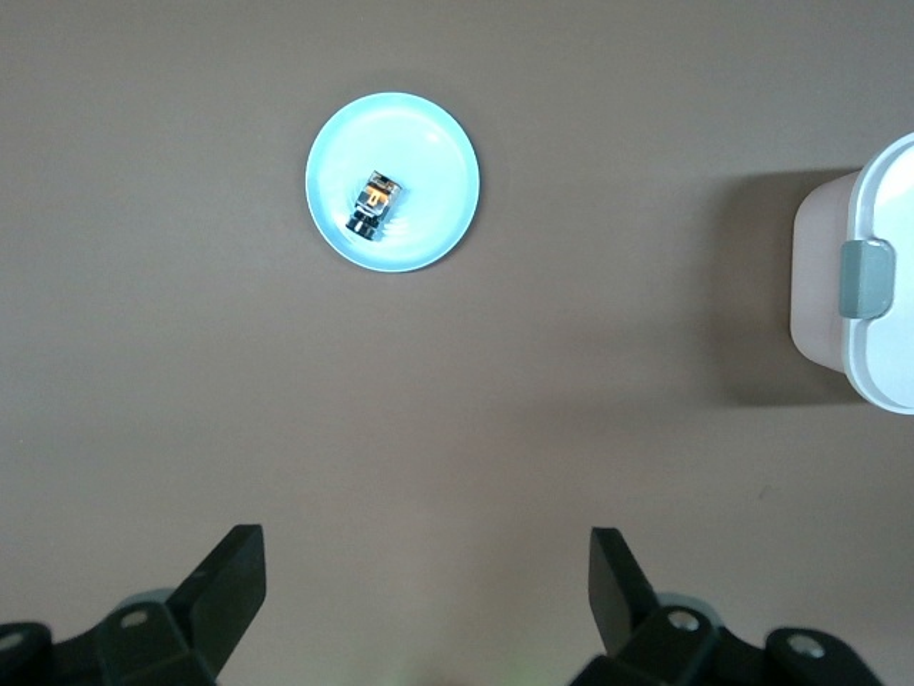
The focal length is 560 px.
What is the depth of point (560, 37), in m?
0.58
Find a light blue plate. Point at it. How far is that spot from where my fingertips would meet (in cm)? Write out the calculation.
Where the fingertips would meet: pixel (426, 558), depth ≈ 16.4 cm
Light blue plate: pixel (402, 136), depth ≈ 59.4 cm
Ahead = object depth - fingertip depth = 59.4 - 16.4 = 43.0 cm
Right of the fingertips ≈ -5.4 cm
Down from the fingertips ≈ -29.1 cm
Total distance = √(ahead² + right² + down²) = √(43.0² + (-5.4)² + (-29.1)²) = 52.2 cm
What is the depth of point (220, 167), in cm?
60.8
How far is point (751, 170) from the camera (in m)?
0.59
